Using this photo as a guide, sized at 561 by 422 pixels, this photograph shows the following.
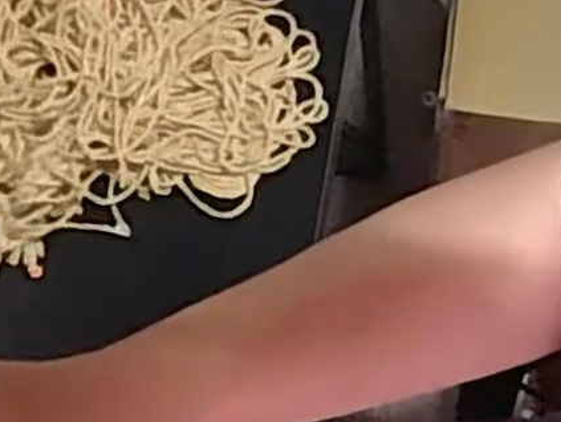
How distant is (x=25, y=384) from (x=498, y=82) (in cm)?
61.8

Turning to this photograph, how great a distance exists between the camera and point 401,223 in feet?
1.134

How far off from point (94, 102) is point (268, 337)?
179 mm

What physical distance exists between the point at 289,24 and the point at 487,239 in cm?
16.9

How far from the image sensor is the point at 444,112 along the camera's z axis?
0.823 m

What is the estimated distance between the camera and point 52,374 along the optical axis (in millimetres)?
287

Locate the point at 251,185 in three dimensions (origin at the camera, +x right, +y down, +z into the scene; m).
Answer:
(-0.012, -0.011, 0.429)

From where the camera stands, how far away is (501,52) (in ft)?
2.746

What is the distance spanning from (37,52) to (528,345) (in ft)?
0.812

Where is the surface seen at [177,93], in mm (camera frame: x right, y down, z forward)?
(-44, -51, 441)

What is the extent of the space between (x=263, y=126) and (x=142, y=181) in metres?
0.056

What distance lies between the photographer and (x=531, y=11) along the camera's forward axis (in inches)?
33.70

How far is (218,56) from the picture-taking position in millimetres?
447

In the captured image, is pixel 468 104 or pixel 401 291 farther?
pixel 468 104

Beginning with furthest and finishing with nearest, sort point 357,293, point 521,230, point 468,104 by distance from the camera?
1. point 468,104
2. point 521,230
3. point 357,293

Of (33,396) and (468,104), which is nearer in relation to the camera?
(33,396)

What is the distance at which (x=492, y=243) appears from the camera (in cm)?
34.9

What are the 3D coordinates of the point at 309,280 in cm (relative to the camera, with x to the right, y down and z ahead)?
(1.0, 2.3, 32.5)

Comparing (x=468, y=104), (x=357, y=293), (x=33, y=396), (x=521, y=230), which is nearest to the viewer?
(x=33, y=396)

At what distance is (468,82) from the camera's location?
0.822 m

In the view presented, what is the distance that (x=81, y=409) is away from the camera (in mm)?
273
